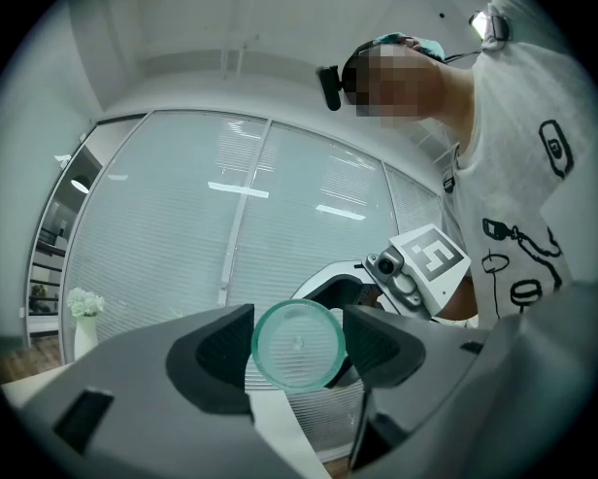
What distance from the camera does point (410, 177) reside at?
1353mm

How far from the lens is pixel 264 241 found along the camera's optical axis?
2.233ft

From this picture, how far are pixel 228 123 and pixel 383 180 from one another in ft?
4.410

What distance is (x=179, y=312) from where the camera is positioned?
1.548 ft

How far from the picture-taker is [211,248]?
0.595 metres

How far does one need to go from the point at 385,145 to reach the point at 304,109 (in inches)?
40.90

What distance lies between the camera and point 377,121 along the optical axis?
5.379ft

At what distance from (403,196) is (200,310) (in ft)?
5.552

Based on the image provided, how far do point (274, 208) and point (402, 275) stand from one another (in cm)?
68.3

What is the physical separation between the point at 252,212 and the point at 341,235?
0.500 metres

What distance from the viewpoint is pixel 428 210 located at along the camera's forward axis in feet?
4.292

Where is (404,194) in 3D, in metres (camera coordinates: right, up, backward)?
(1.011, 0.426, -1.199)

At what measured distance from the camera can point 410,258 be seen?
14.2cm

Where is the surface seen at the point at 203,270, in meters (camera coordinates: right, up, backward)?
(-0.410, -0.135, -0.558)

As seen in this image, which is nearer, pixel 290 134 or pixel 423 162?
pixel 290 134

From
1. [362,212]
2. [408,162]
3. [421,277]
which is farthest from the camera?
[408,162]

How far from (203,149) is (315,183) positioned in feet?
2.421

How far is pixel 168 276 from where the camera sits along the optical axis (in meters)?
0.499

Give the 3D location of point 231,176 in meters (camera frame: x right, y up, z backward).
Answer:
(-0.371, 0.347, -0.726)

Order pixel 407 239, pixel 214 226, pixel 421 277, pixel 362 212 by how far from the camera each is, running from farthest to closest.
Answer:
pixel 362 212
pixel 214 226
pixel 407 239
pixel 421 277

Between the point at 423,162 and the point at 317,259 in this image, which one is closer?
the point at 317,259

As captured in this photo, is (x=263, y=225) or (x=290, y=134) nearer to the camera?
(x=263, y=225)

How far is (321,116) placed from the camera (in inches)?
47.31
